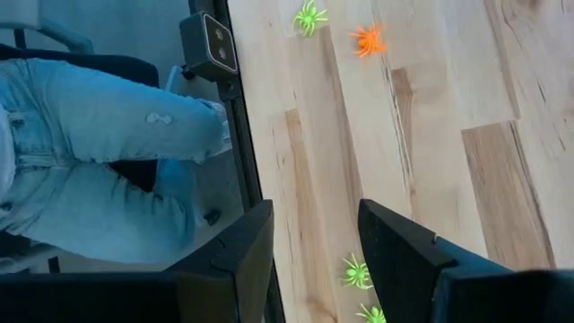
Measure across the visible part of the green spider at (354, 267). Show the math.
True size ≈ 3.0 cm
Edge pixels: (351, 254), (359, 287)
Size in pixels = √((359 - 351)² + (287 - 254)²) = 34 px
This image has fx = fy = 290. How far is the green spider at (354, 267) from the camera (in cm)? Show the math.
Distance from the camera = focal length · true size / size in pixels = 290 · 3.0 / 34 = 25.6 cm
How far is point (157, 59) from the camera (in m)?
1.251
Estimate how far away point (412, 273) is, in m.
0.069
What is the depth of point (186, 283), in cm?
3.7
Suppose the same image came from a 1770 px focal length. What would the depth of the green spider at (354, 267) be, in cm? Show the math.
Distance from the camera = focal length · true size / size in pixels = 1770 · 3.0 / 34 = 156.2 cm
